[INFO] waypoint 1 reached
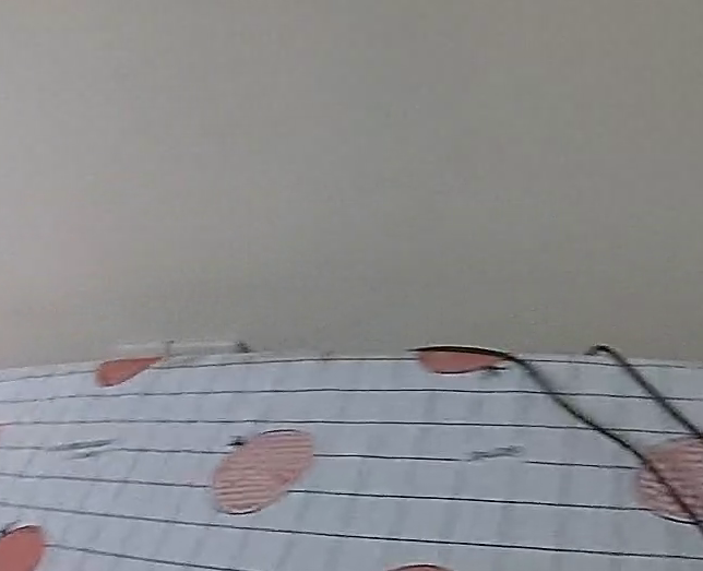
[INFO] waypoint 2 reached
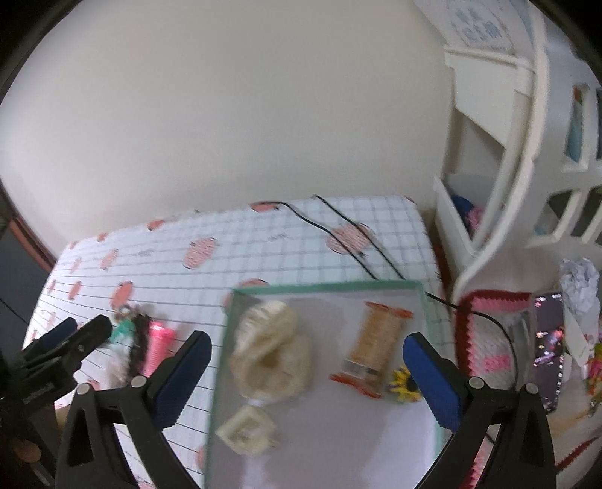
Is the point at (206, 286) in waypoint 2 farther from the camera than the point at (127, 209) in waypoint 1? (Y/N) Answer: N
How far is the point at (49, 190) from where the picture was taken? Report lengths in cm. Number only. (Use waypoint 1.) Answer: 59.5
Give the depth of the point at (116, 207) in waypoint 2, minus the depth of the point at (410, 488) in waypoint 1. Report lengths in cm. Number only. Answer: 17.3
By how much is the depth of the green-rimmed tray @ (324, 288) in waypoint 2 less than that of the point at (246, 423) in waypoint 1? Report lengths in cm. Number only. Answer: 18.1
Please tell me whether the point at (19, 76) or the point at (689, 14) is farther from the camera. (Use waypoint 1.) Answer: point at (19, 76)
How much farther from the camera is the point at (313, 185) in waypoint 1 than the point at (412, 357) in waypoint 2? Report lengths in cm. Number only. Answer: 42.4
